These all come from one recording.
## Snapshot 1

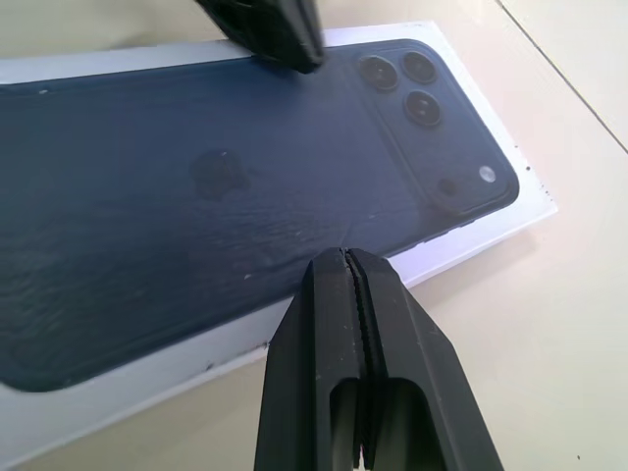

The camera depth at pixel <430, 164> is 13 centimetres.
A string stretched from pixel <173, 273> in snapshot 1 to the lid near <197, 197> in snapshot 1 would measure 2 centimetres.
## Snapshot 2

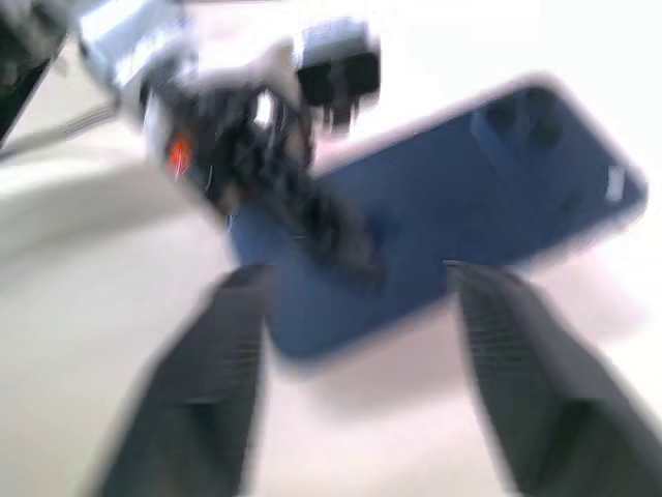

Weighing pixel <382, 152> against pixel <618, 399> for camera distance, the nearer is pixel <618, 399>.
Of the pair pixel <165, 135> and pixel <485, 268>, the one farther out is pixel <165, 135>.
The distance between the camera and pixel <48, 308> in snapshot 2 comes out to 29 centimetres.
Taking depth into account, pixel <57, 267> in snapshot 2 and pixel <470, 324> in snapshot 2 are 32 centimetres apart.
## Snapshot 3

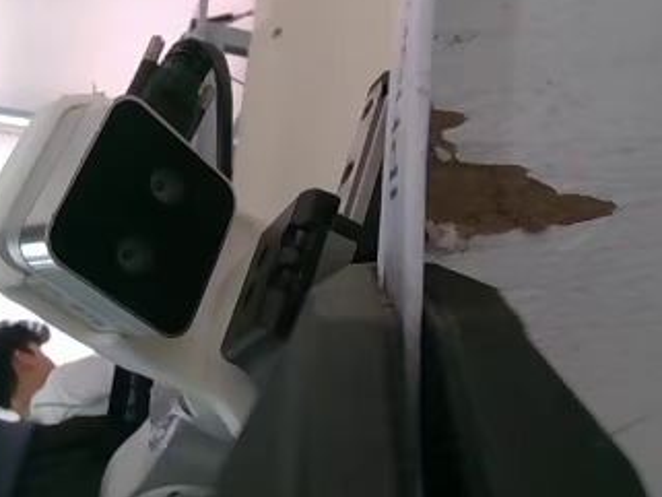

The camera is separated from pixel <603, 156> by 12 centimetres.
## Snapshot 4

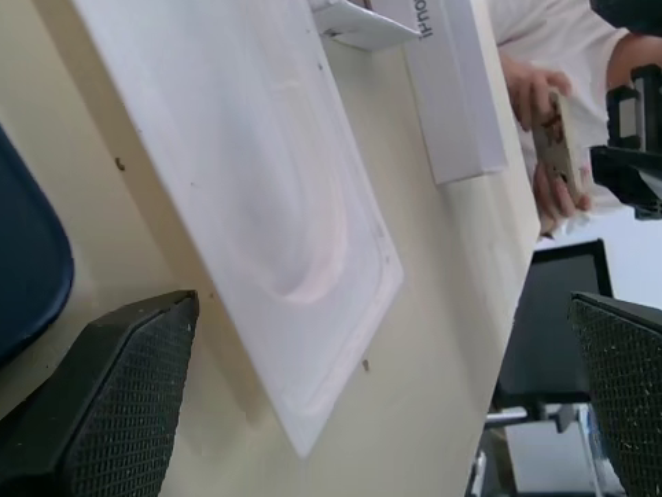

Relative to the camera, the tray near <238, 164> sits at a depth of 12 centimetres.
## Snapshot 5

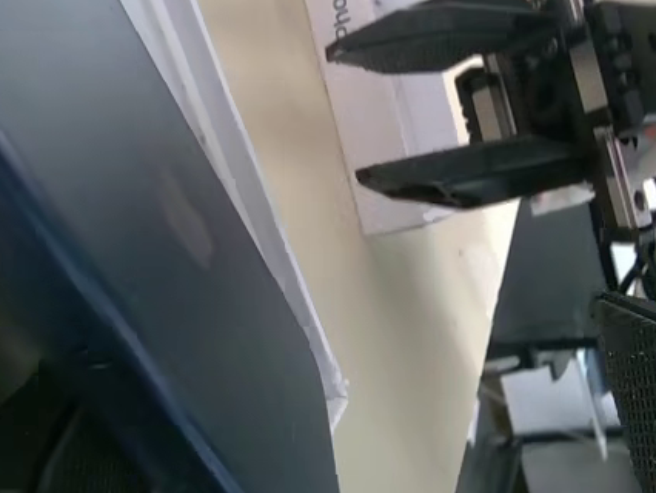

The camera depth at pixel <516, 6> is 17 centimetres.
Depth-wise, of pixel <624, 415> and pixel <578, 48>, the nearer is pixel <624, 415>.
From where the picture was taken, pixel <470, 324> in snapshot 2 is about 9 centimetres away.
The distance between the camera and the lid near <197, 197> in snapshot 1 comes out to 10 centimetres.
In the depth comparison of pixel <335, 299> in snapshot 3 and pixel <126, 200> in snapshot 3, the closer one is pixel <335, 299> in snapshot 3.
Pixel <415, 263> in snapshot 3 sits 8 centimetres from the camera.
